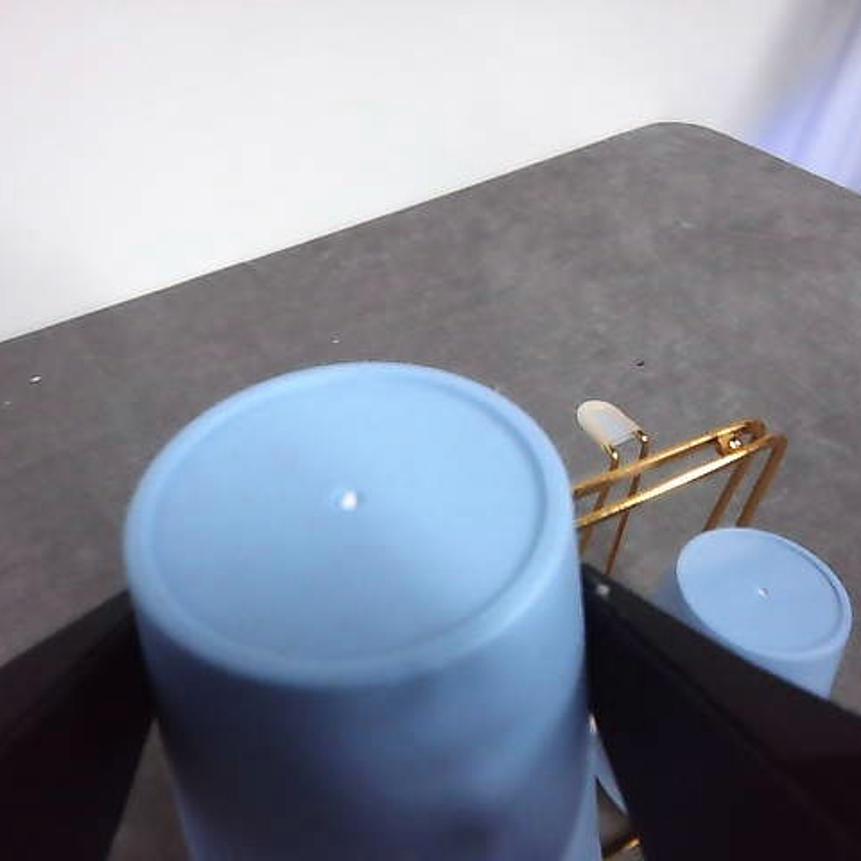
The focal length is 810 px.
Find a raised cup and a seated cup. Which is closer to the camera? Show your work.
Raised cup: pixel (354, 539), depth ≈ 9.5 cm
Seated cup: pixel (761, 601), depth ≈ 28.1 cm
Depths: 9.5 < 28.1
Closer: raised cup
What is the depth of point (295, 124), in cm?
65.6
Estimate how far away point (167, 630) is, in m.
0.090
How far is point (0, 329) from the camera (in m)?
0.608
